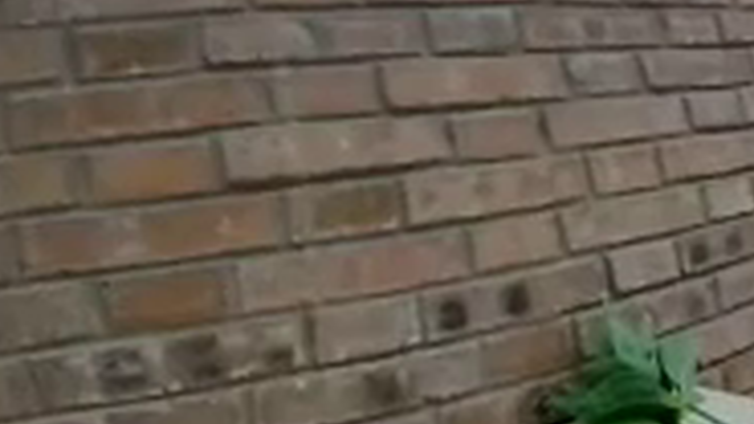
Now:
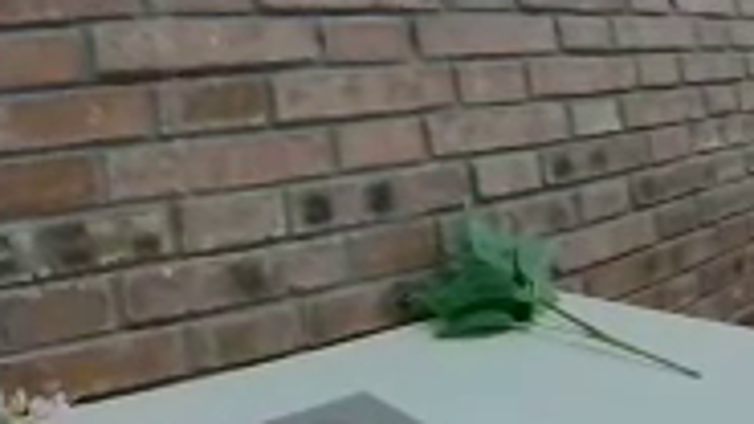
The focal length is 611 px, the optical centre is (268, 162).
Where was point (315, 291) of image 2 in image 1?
[451, 399]
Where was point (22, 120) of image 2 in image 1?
[151, 232]
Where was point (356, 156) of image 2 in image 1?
[490, 257]
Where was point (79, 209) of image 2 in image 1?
[210, 322]
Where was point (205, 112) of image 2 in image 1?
[337, 218]
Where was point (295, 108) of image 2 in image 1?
[427, 209]
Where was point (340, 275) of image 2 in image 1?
[476, 381]
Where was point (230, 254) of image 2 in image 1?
[364, 364]
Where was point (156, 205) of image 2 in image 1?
[289, 316]
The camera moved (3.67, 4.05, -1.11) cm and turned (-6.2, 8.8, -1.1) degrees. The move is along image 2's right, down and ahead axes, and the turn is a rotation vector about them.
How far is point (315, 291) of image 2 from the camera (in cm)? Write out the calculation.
Match in image 1: (451, 399)
Lens distortion: too large to triangulate
Depth by eye ≈ 63.9 cm
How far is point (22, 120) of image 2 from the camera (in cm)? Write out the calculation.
Match in image 1: (151, 232)
Lens distortion: too large to triangulate
Depth by eye ≈ 53.6 cm
